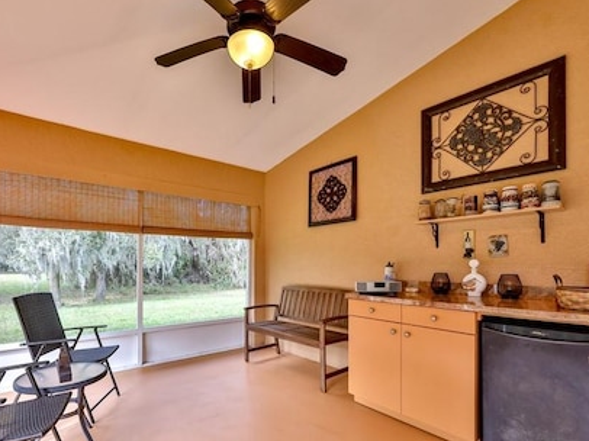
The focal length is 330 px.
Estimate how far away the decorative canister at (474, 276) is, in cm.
248.2
